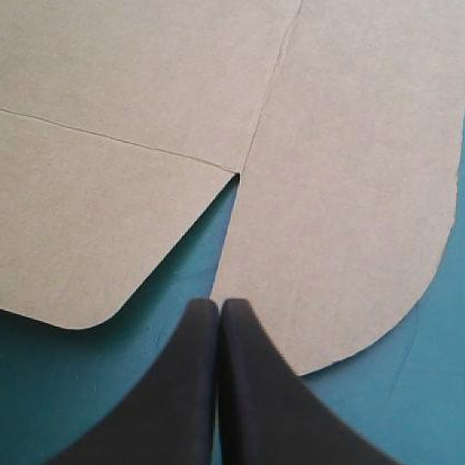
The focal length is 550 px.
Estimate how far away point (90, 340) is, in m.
0.212
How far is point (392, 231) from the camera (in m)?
0.234
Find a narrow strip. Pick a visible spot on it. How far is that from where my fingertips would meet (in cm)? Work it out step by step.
Where the fingertips would meet: pixel (217, 338), depth ≈ 12.2 cm
Narrow strip: pixel (359, 173), depth ≈ 24.6 cm
Forward = object depth − fingertip depth = 24.6 − 12.2 = 12.4 cm
Right of the fingertips ≈ 6.4 cm
Down from the fingertips ≈ -4.0 cm
Total distance = √(forward² + right² + down²) = √(12.4² + 6.4² + (-4.0)²) = 14.5 cm
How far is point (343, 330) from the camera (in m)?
0.215
